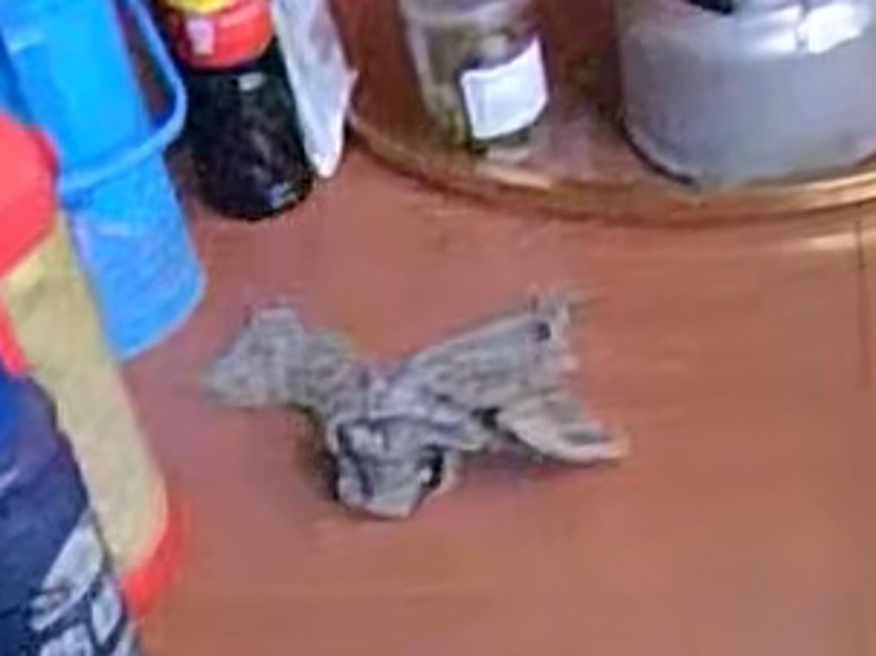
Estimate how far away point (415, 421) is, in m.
1.147
